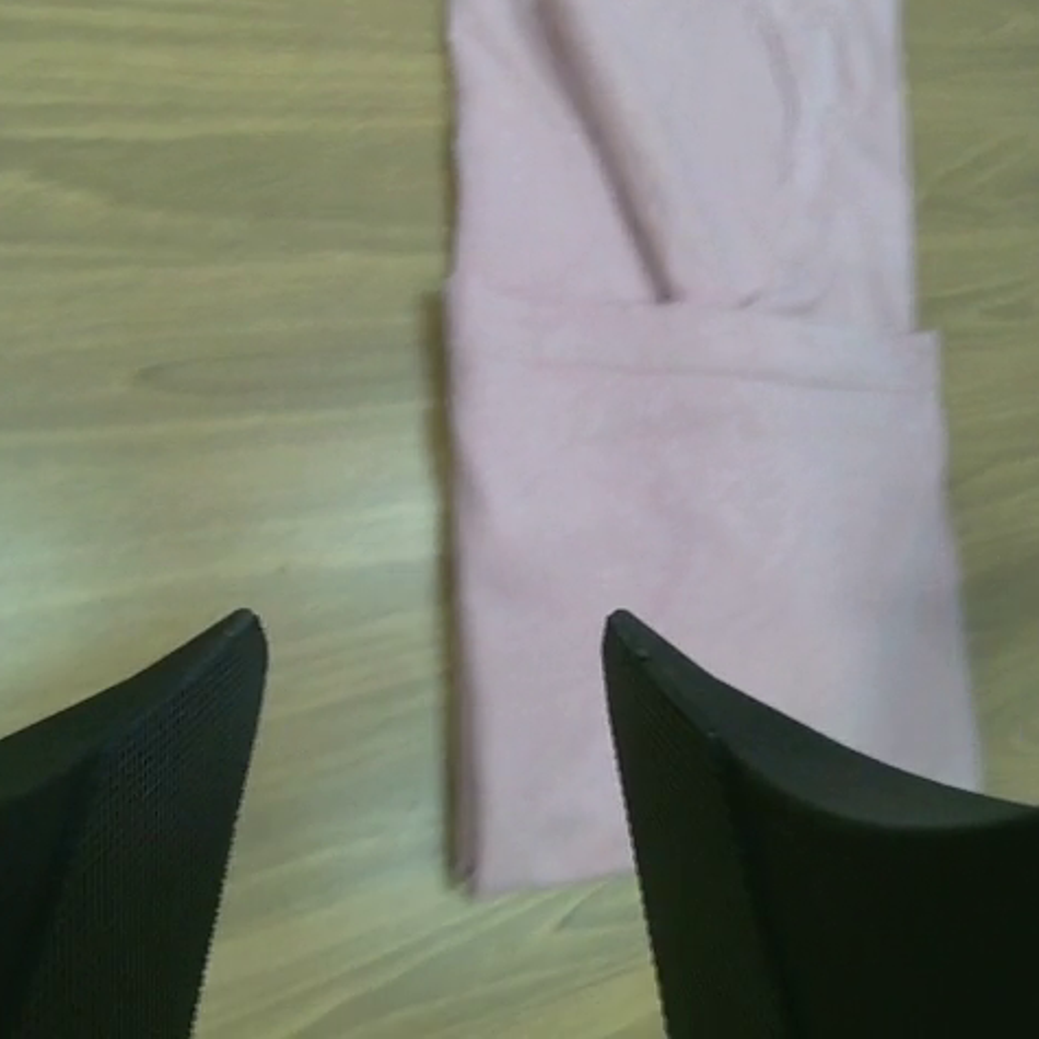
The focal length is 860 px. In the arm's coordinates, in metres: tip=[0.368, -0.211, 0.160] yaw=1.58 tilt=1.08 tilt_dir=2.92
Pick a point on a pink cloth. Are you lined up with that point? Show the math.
Pink cloth: pixel (701, 427)
Spot straight below the gripper: (271, 647)
Error right in the picture ~ 0.171 m
Error up in the picture ~ 0.091 m
Picture right, in the arm's axes = (cos(yaw), sin(yaw)) = (cos(1.58), sin(1.58)) = (-0.009, 1.000)
Picture up, in the arm's axes = (-sin(yaw), cos(yaw)) = (-1.000, -0.009)
Move = error right * picture right + error up * picture up = 0.171 * (-0.009, 1.000) + 0.091 * (-1.000, -0.009) = (-0.093, 0.170) m
New position = tip + move = (0.368, -0.211) + (-0.093, 0.170) = (0.275, -0.041) m
Length of the move = sqrt((-0.093)**2 + 0.170**2) = 0.194 m
Lined up (within 0.02 m)? 0.194 >= 0.02, so no
